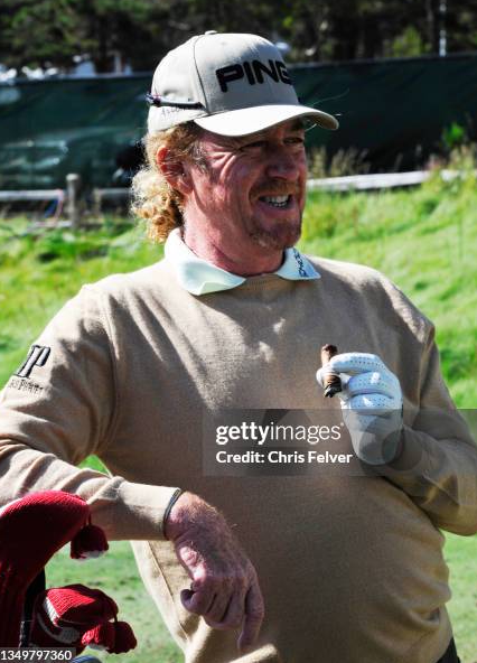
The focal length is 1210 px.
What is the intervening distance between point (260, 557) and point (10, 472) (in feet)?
1.69

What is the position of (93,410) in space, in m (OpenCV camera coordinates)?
(-0.27, 0.15, 2.24)

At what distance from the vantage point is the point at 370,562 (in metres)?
2.30

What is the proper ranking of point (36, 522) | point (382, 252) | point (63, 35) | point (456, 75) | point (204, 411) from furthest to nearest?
point (63, 35) → point (456, 75) → point (382, 252) → point (204, 411) → point (36, 522)

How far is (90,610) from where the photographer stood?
184 cm

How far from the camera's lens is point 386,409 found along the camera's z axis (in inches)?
87.5

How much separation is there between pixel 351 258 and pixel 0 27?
3018 centimetres

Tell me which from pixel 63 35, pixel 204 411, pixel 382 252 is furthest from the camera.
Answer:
pixel 63 35

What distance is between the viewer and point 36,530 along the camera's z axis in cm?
181

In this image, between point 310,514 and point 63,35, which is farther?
point 63,35

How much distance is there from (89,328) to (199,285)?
0.87 ft

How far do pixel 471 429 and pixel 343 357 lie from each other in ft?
2.40

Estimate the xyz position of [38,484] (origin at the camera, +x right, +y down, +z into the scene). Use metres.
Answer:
(-0.33, 0.25, 2.00)

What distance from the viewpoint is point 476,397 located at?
20.6 feet

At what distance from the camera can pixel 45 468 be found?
2.03 meters

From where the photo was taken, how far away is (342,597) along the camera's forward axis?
2271 mm

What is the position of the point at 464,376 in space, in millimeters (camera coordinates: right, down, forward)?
(1227, 247, 6564)

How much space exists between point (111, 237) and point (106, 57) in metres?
25.8

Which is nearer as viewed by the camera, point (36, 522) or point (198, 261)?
point (36, 522)

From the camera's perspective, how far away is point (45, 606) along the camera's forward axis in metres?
1.85

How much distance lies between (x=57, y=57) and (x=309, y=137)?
89.0 ft

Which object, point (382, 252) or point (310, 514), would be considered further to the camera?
point (382, 252)

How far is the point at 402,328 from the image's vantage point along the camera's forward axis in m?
2.51
